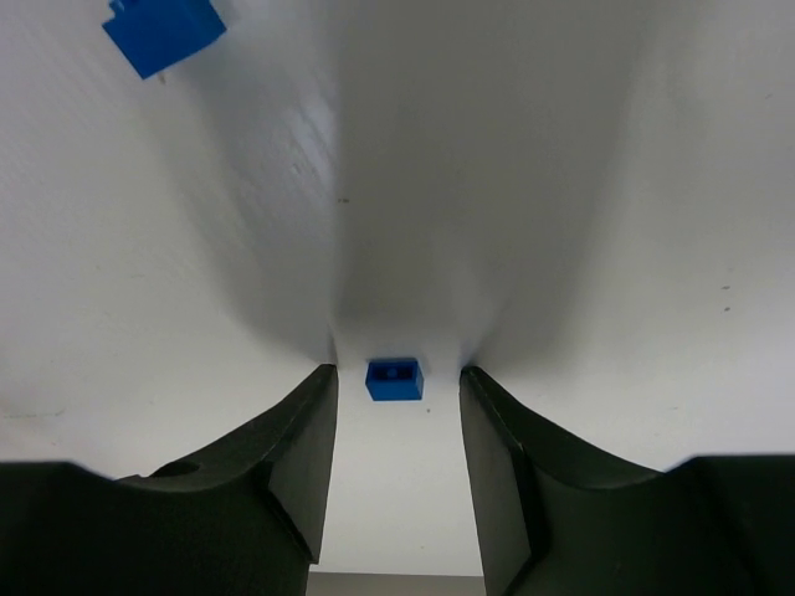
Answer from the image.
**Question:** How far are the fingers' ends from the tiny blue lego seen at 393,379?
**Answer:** 0.5 centimetres

